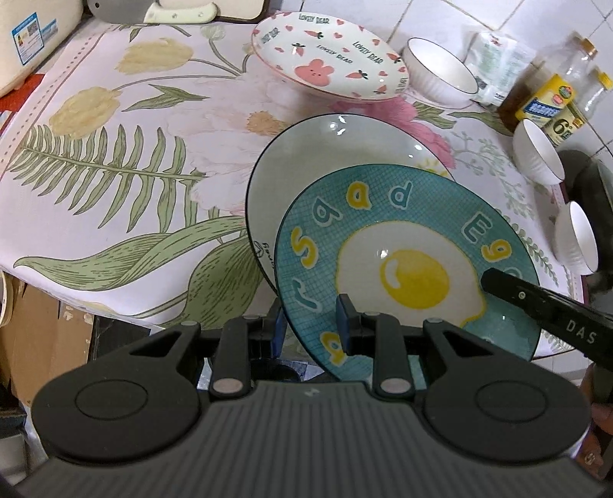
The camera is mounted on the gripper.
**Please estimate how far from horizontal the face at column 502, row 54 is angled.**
Around 65 deg.

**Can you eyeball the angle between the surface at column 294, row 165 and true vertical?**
Around 66 deg.

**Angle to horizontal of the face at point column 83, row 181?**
Around 0 deg.

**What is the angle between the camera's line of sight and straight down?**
Around 23 deg.

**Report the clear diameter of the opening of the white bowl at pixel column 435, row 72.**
Around 4.4 inches.

